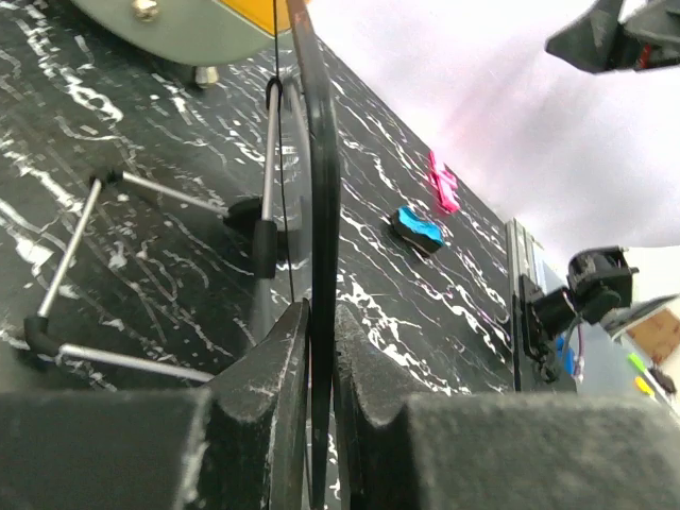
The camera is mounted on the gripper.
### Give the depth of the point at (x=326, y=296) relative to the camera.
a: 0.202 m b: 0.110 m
b: 0.110 m

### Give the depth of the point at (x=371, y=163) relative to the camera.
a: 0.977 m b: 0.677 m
b: 0.677 m

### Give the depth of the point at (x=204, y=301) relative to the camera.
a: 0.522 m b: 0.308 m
b: 0.308 m

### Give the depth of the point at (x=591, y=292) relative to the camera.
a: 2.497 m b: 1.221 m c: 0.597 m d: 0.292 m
c: 0.597 m

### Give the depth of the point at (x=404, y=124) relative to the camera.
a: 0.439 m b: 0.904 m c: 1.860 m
b: 0.904 m

